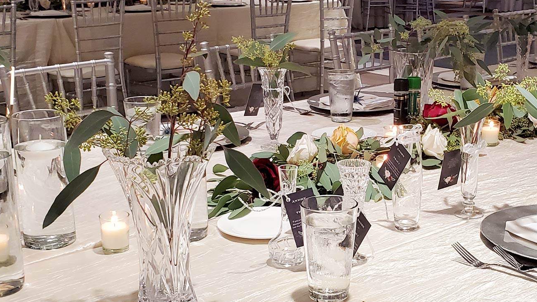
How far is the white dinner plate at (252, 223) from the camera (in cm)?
144.2
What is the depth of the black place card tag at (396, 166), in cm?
138.7
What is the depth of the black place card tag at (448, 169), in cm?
155.3
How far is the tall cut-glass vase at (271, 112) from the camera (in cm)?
199.0
